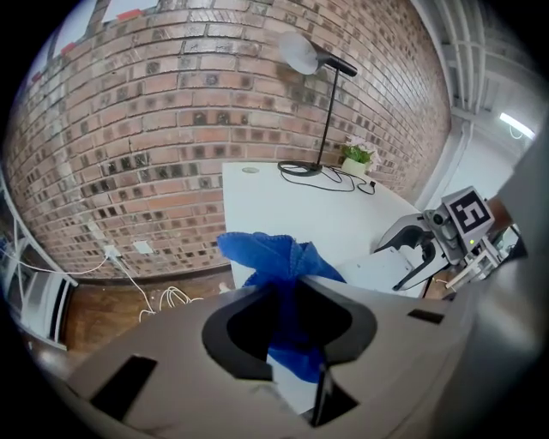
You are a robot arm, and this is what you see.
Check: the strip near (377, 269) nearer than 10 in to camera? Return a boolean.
true
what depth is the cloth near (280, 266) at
4.0 in
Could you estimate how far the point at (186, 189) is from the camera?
16.9 in
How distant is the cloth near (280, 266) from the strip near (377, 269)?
5.6 in
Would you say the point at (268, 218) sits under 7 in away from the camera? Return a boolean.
false
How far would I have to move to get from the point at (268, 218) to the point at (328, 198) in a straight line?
7.7 in
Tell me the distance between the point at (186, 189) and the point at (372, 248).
24.4 in
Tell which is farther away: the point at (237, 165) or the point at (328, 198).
the point at (237, 165)
